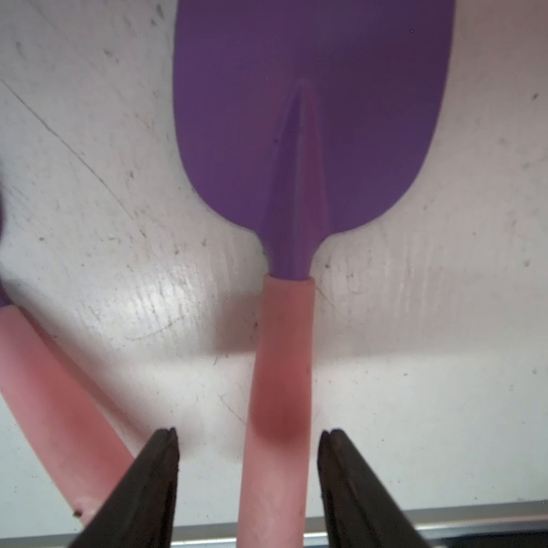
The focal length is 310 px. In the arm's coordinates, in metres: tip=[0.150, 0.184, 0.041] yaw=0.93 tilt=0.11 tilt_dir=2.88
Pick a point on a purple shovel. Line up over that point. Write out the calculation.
Purple shovel: pixel (311, 119)
Spot straight below the gripper: (258, 435)
Gap right in the image ≈ 0.014 m
Gap up in the image ≈ 0.089 m
Image right, in the arm's axes = (cos(yaw), sin(yaw)) = (cos(0.93), sin(0.93)) = (0.598, 0.802)
Image up, in the arm's axes = (-sin(yaw), cos(yaw)) = (-0.802, 0.598)
Move = gap right * image right + gap up * image up = 0.014 * (0.598, 0.802) + 0.089 * (-0.802, 0.598) = (-0.063, 0.064) m
Target = tip + move = (0.150, 0.184) + (-0.063, 0.064) = (0.087, 0.248) m
Length of the move = sqrt((-0.063)^2 + 0.064^2) = 0.090 m
Lined up before moving (within 0.02 m)? 0.090 >= 0.02, so no
